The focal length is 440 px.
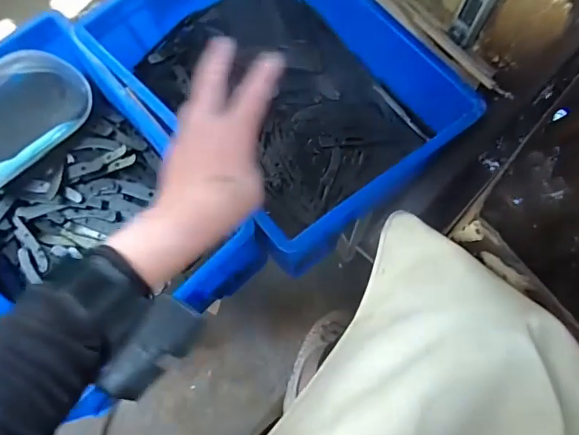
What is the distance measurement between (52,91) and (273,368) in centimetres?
85.1

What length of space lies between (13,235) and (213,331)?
0.66 metres

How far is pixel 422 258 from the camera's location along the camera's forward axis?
429mm

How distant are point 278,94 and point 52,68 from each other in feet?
0.94

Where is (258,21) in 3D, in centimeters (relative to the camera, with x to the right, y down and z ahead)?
(-4.3, -28.3, 67.1)

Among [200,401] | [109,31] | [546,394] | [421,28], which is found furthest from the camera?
[200,401]

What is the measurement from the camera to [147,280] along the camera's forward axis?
0.30 meters

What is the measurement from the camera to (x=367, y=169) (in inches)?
23.97

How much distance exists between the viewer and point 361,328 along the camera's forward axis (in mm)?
413

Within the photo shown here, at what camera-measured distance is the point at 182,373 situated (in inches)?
45.58

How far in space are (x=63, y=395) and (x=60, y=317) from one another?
47mm

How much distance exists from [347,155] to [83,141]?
0.36m

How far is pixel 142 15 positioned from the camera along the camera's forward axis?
2.046 ft

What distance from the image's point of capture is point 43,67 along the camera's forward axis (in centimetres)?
59.3

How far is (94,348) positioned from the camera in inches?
10.81

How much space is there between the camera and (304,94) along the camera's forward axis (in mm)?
643

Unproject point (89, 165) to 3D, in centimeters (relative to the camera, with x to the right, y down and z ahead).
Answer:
(-26.3, -6.7, 61.5)

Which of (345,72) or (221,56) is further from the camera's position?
(345,72)

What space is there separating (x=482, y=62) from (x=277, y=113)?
278 millimetres

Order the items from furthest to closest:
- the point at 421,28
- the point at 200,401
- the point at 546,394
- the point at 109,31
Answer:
1. the point at 200,401
2. the point at 109,31
3. the point at 421,28
4. the point at 546,394

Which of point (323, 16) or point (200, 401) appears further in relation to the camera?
point (200, 401)

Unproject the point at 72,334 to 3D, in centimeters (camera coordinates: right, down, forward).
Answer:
(-12.8, 7.1, 27.0)

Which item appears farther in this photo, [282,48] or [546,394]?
[282,48]
